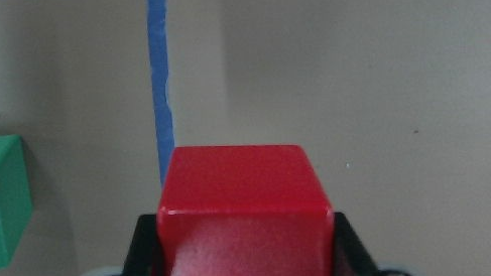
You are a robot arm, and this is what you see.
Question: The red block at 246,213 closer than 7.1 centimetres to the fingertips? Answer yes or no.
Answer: Yes.

